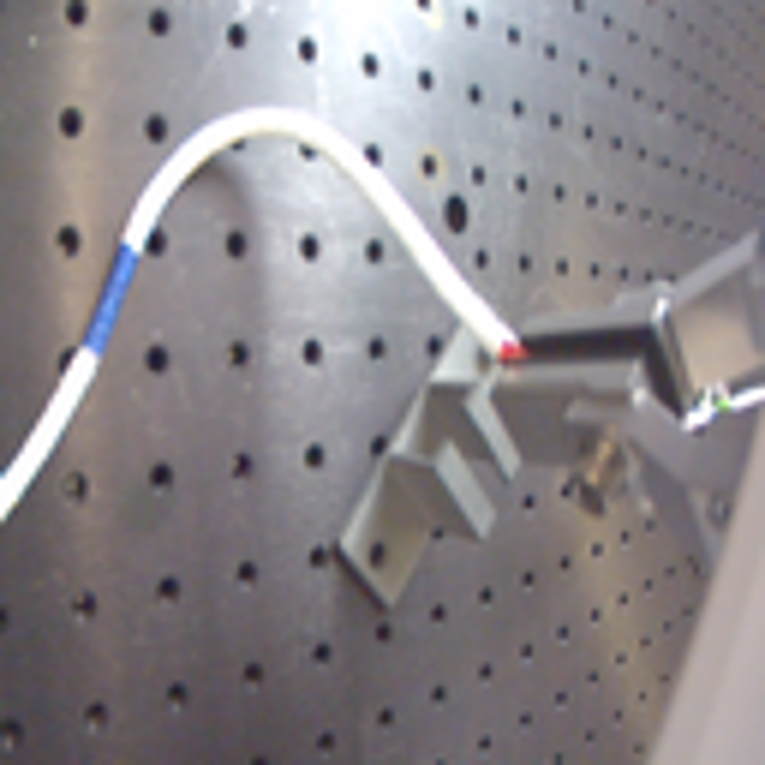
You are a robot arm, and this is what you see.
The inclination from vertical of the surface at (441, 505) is 1 degree.
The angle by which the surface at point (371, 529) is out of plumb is 88 degrees.
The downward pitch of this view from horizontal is 55 degrees.
